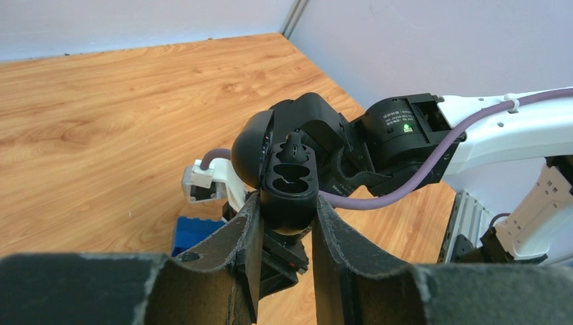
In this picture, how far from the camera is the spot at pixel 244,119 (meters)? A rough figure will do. 0.58 meters.
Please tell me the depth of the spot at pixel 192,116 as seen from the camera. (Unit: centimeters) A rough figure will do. I'd estimate 52 centimeters.
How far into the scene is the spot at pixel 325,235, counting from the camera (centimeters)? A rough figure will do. Around 9 centimeters.
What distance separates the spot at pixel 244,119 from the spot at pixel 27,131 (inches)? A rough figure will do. Straight line: 13 inches.
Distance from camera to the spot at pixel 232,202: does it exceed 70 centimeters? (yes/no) No.
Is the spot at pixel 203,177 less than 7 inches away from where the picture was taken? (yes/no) No.
